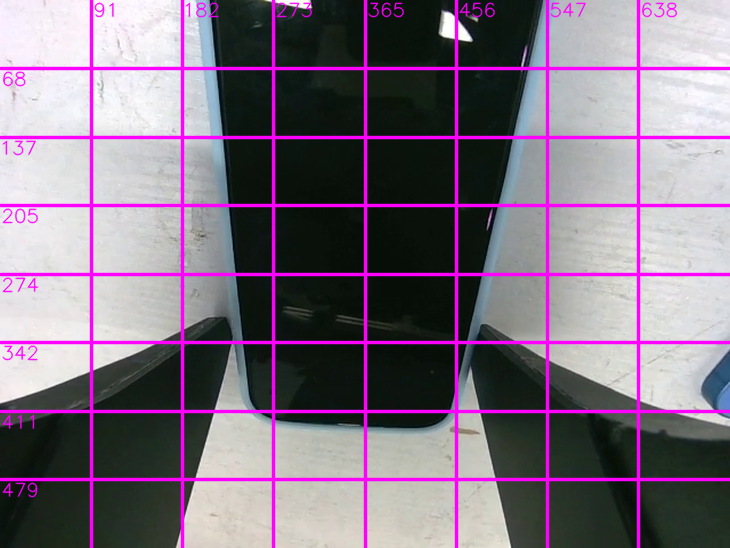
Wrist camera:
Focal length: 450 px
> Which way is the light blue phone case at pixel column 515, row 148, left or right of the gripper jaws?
right
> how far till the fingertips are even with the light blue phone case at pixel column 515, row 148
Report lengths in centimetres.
1.6 cm
